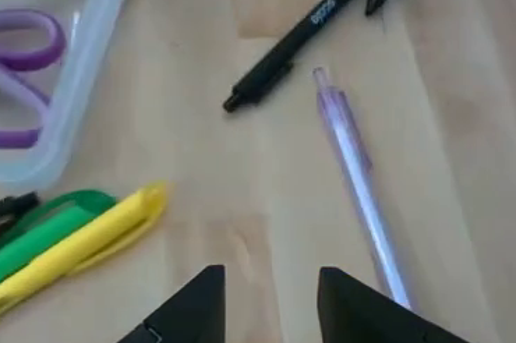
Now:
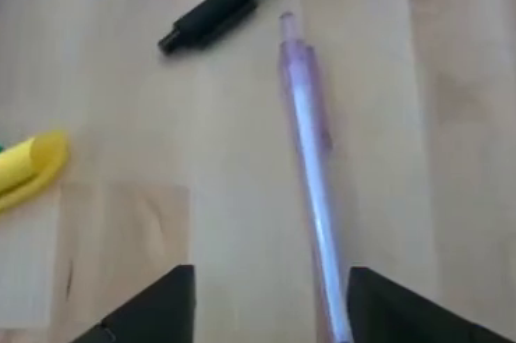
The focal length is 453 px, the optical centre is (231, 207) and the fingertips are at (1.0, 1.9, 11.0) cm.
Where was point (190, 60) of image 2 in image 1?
[248, 114]
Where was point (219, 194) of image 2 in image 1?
[289, 216]
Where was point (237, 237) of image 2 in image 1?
[309, 250]
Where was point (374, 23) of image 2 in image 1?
[387, 65]
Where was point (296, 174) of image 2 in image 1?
[347, 193]
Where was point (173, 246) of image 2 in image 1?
[260, 262]
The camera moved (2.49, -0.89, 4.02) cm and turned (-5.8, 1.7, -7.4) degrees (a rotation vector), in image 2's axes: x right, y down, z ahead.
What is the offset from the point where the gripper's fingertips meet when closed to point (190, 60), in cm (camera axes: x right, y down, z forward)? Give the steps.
Same point in image 1: (248, 114)
Lens distortion: small
Corrected for the turn = (248, 114) rotated by (5.8, -1.7, 7.4) degrees = (250, 67)
Disparity in x = 250 - 190 = 60 px
Pixels from centre = 250 - 231 = 19 px
Depth = (focal length * move right - pixels from centre * move ahead) / disparity = (453 * 2.49 - 19 * 4.02) / 60 = (1127.97 - 76.38) / 60 = 1051.59 / 60 = 17.5 cm
Right of the camera = (x - centre x) * depth / focal length = (190 - 231) * 17.5 / 453 = -1.6 cm
Down from the camera = (y - centre y) * depth / focal length = (60 - 207) * 17.5 / 453 = -5.7 cm
From the fingertips = (right, down, depth) - fingertips = (-1.6, -5.7, 17.5) - (1.0, 1.9, 11.0) = (-2.6, -7.6, 6.5) cm
Between the fingers? no
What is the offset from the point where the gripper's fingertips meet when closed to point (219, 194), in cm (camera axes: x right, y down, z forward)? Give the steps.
Same point in image 1: (289, 216)
Lens distortion: small
Corrected for the turn = (289, 216) rotated by (5.8, -1.7, 7.4) degrees = (277, 177)
Disparity in x = 277 - 219 = 58 px
Pixels from centre = 277 - 231 = 46 px
Depth = (focal length * move right - pixels from centre * move ahead) / disparity = (453 * 2.49 - 46 * 4.02) / 58 = (1127.97 - 184.92) / 58 = 943.05 / 58 = 16.3 cm
Right of the camera = (x - centre x) * depth / focal length = (219 - 231) * 16.3 / 453 = -0.4 cm
Down from the camera = (y - centre y) * depth / focal length = (194 - 207) * 16.3 / 453 = -0.5 cm
From the fingertips = (right, down, depth) - fingertips = (-0.4, -0.5, 16.3) - (1.0, 1.9, 11.0) = (-1.4, -2.4, 5.3) cm
Between the fingers? no
